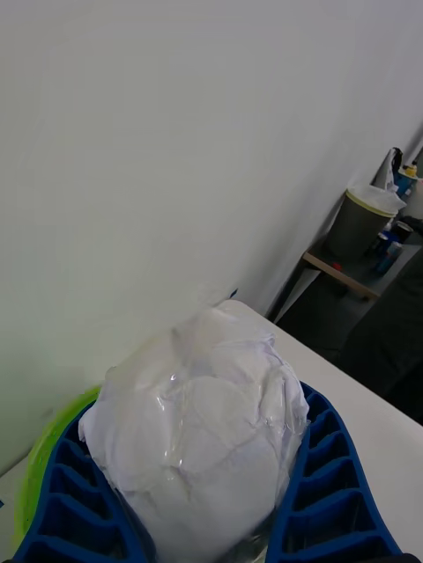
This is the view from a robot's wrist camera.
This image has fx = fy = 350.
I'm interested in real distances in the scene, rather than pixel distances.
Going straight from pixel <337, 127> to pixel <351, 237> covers 69.3 cm.
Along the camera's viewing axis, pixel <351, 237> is 132.1 cm out.
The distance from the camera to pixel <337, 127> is 70.3 cm.
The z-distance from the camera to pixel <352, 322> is 225.4 cm.
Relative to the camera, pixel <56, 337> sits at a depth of 32.8 cm.
